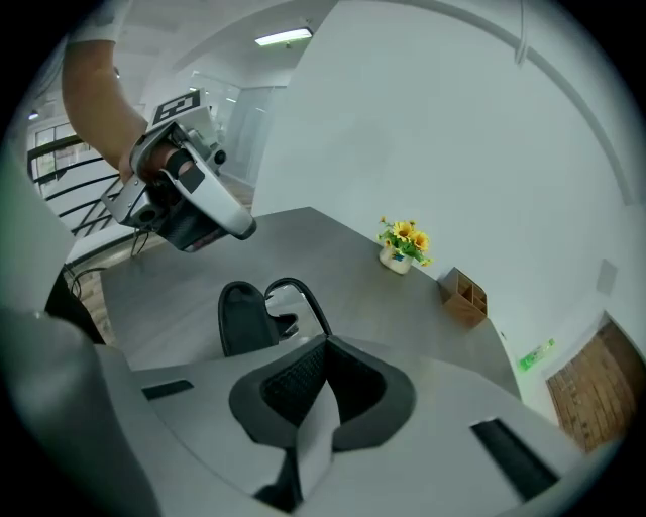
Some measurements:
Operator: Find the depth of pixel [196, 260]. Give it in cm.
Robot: The depth is 25.4 cm.
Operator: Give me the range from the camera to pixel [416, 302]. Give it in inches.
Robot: Its depth is about 17.1 in.
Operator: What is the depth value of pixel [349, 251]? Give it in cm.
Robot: Estimated at 52.5 cm.
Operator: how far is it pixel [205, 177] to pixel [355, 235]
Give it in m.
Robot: About 0.631 m apart.
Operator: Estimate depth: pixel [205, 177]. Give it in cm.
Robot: Pixel [205, 177] sits about 9.0 cm away.
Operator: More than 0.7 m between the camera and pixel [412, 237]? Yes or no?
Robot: No
